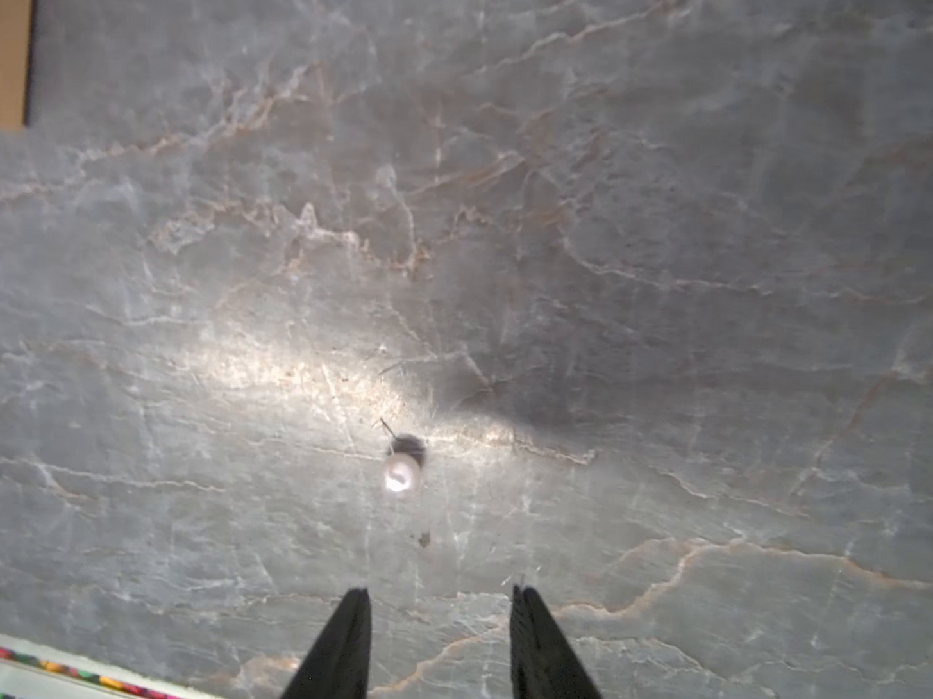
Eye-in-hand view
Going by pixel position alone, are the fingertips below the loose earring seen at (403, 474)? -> Yes
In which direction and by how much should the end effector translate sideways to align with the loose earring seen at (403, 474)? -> 1.1 centimetres left
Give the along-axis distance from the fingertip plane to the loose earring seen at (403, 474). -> About 4.6 centimetres
